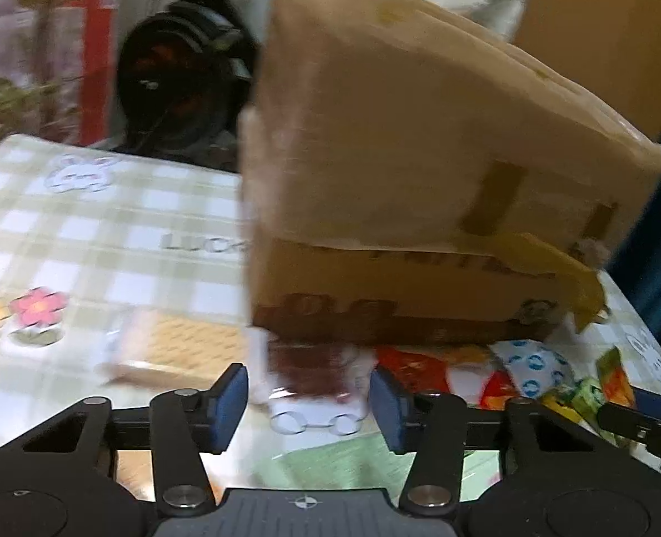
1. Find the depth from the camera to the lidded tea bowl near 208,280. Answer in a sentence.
This image doesn't seem to have a lidded tea bowl in it.
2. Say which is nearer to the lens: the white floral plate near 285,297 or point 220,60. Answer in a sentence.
I don't see any white floral plate in this image.
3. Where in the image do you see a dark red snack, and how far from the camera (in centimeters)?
310,364, 29.6 cm
